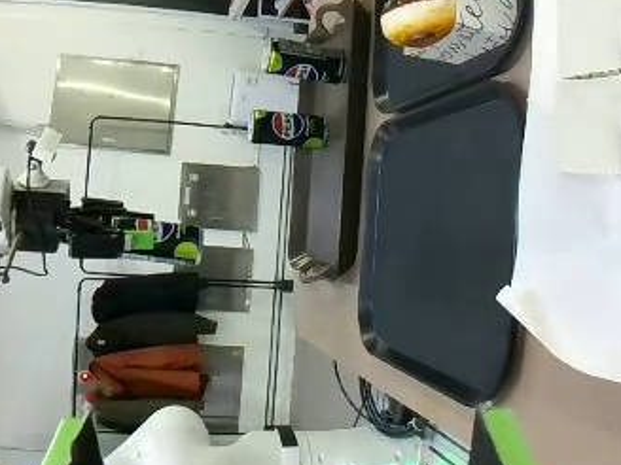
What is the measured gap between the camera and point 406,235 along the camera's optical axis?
0.719 meters

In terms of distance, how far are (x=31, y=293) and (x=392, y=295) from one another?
373.1 cm

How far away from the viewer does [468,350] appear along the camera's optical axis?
571mm

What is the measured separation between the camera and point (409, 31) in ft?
1.747

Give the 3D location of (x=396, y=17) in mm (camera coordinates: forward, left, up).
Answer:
(534, -71, 173)

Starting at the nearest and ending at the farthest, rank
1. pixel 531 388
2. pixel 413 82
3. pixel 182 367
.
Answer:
pixel 531 388 < pixel 413 82 < pixel 182 367

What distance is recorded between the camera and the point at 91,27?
4.015 m

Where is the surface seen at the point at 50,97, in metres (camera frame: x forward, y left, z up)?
(3.971, 1.603, 0.841)

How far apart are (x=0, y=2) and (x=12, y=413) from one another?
2628mm

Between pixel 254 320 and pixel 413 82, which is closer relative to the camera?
pixel 413 82

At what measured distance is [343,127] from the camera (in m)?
0.955

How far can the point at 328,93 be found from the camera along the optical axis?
1.036 m

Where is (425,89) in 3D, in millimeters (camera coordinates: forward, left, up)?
(695, -120, 148)

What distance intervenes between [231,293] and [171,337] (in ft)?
1.608

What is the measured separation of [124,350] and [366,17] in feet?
10.974

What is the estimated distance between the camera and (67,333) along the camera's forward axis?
4.049 meters

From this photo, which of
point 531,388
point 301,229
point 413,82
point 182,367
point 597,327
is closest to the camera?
point 597,327

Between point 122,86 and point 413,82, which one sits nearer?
point 413,82

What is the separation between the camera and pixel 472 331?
1.865ft

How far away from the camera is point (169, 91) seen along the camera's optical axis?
415.3 cm

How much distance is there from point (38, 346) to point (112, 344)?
57.9cm

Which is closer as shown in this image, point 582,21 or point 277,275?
point 582,21

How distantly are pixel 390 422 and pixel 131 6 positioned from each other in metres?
3.729
